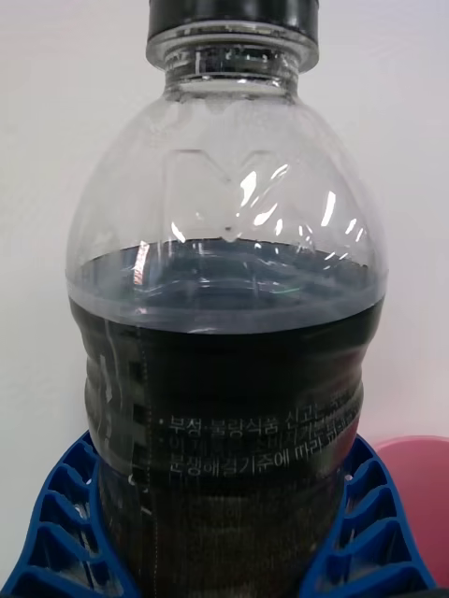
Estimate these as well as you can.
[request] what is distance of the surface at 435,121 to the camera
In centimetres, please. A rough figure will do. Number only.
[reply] 23
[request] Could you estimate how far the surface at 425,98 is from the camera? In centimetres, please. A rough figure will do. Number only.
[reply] 23
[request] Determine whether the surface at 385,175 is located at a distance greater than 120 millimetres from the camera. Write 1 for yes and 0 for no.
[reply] 1
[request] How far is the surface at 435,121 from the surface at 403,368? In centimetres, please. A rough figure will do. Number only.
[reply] 17
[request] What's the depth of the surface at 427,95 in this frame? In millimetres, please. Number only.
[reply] 229
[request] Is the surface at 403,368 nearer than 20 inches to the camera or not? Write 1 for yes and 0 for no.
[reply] 1
